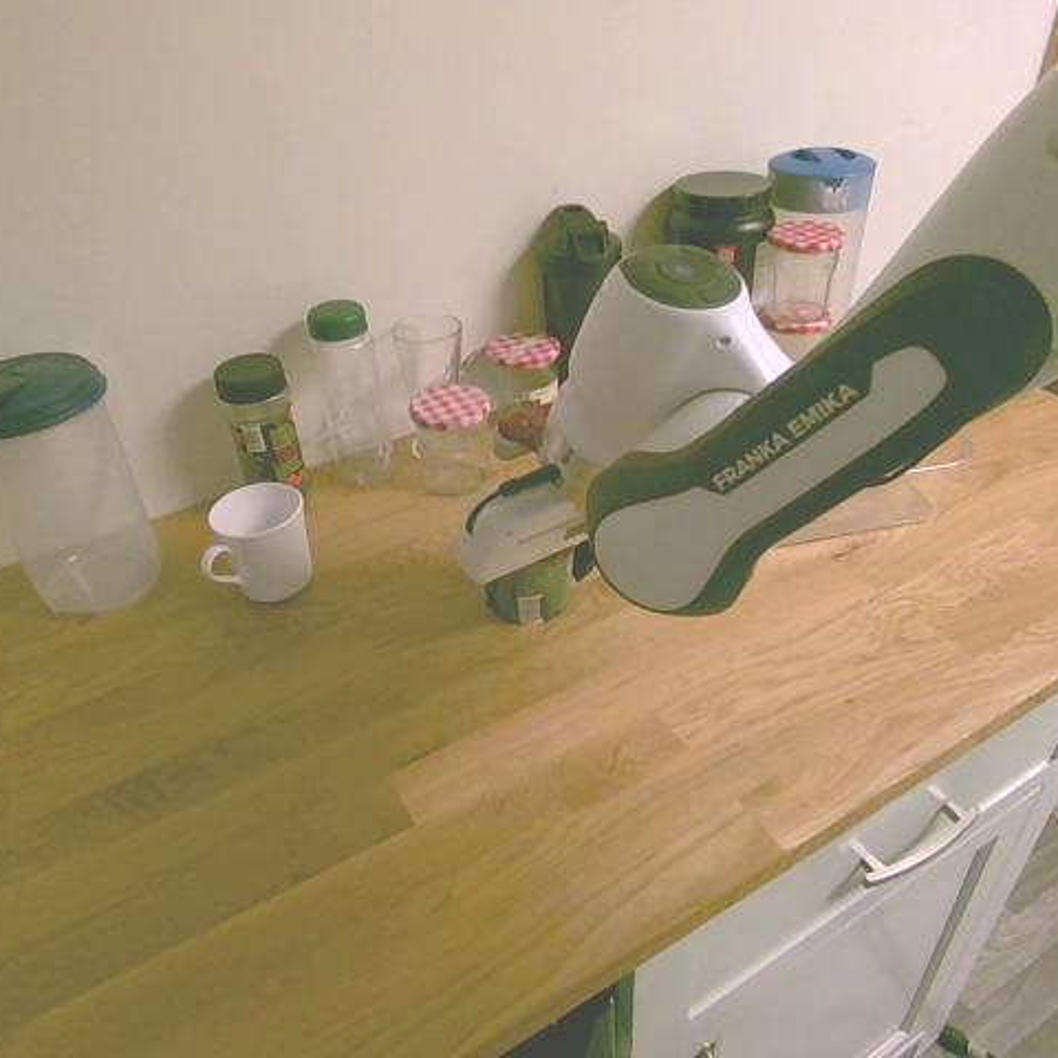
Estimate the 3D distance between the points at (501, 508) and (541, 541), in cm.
5.8
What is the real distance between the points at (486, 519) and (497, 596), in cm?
14.2
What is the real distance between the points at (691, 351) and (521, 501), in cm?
16.5
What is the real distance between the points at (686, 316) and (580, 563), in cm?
33.2
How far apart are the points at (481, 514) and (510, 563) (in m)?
0.065
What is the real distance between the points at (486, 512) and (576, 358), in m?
0.120
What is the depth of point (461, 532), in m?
0.618
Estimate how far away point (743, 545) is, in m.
0.418
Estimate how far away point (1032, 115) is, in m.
0.320
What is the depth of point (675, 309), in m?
0.467
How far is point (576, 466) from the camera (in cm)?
57.1
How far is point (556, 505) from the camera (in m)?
0.600
